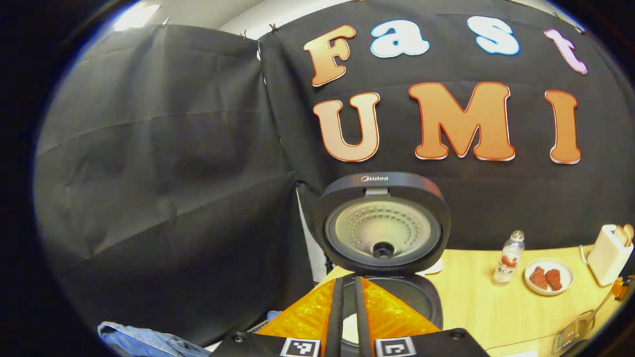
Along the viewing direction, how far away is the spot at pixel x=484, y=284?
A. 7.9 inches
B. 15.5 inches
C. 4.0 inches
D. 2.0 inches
B.
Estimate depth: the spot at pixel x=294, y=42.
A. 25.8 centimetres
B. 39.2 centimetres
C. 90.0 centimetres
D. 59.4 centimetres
C.
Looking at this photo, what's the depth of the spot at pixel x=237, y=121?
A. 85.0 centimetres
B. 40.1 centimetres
A.
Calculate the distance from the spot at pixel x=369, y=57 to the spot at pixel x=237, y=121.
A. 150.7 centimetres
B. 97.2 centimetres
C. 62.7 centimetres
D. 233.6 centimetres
C.
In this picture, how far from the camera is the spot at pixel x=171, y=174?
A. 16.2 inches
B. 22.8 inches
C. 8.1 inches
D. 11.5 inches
B.
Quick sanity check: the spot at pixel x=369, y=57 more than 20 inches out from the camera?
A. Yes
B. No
A.
